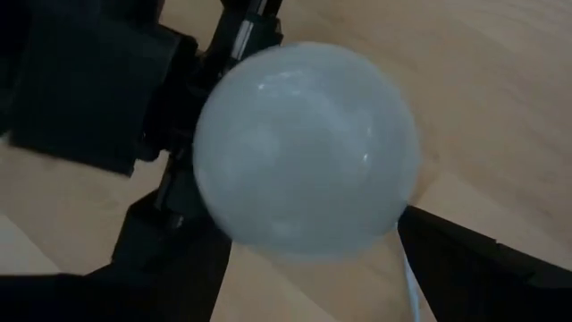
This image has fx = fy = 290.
Query: camera to the round lightbulb distance pls
[m] Just the number.
Result: 0.080
Query: The round lightbulb is the target. How far do I shift sideways and vertically to align, in m? Just the number. Positive means left and up.
Result: 0.005, 0.029
